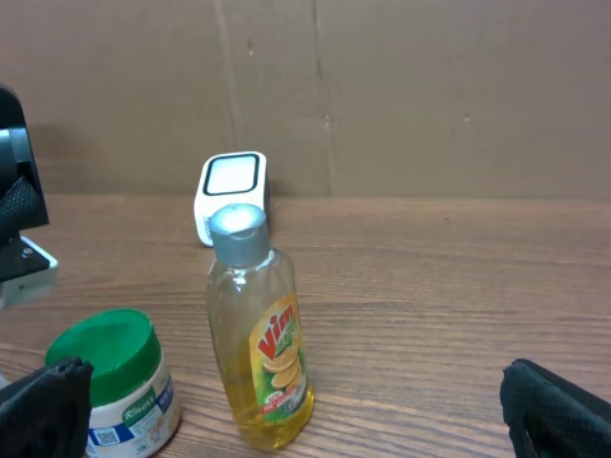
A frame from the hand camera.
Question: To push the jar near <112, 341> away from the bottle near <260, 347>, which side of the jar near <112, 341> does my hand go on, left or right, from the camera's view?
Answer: Right.

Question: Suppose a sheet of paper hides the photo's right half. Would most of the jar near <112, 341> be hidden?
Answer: No.

